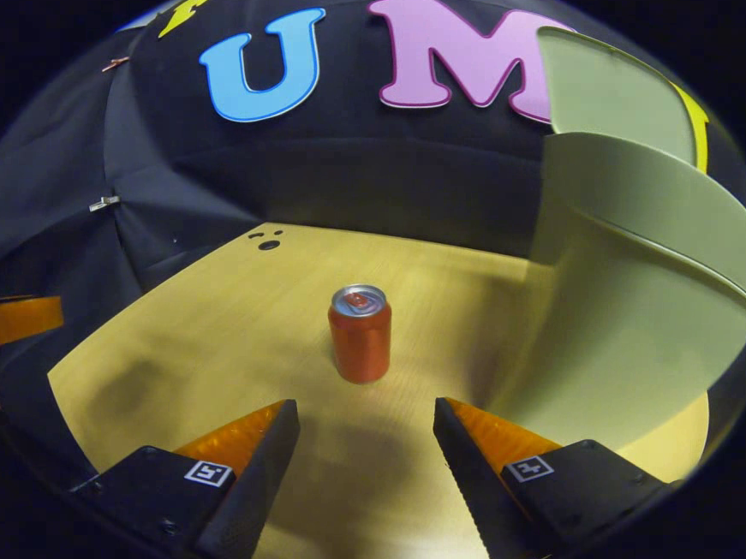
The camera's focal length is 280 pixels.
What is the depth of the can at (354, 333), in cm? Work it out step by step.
Real size ≈ 5.7 cm
Opposite edges: (331, 333), (390, 333)
Size in pixels = 390 - 331 = 59 px
Distance from the camera = focal length * real size / size in pixels = 280 * 5.7 / 59 = 27.1 cm
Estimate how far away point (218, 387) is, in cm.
30.3
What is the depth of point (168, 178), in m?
0.627
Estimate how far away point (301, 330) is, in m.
0.397
